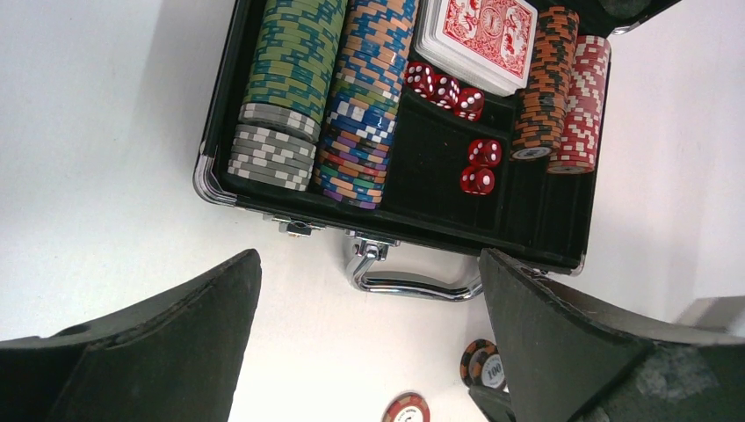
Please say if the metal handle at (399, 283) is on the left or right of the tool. Right, as far as I can tell.
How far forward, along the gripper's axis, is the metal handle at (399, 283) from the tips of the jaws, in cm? 4.2 centimetres more.
